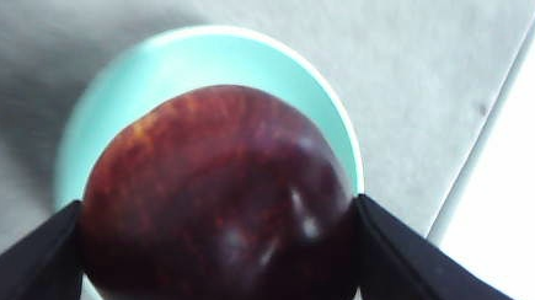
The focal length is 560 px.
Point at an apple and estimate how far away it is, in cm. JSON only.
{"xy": [217, 219], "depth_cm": 9.7}
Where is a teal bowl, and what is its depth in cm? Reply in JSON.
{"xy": [178, 60], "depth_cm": 24.3}
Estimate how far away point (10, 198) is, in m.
0.242
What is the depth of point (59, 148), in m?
0.253
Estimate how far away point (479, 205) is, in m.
0.314
